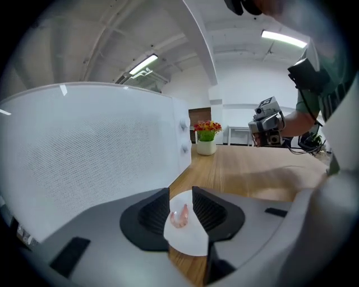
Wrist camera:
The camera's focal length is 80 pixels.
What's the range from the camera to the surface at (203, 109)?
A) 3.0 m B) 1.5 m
A) 3.0 m
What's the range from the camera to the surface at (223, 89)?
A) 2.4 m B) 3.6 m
A) 2.4 m
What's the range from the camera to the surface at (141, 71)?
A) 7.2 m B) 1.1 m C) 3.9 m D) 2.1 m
D) 2.1 m
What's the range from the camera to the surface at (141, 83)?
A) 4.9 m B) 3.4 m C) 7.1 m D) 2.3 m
B) 3.4 m
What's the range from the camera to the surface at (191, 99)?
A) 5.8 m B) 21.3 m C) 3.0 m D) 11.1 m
C) 3.0 m
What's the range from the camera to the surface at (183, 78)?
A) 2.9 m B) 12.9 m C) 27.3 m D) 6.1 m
A) 2.9 m
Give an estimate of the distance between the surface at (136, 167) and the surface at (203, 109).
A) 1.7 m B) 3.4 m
B) 3.4 m
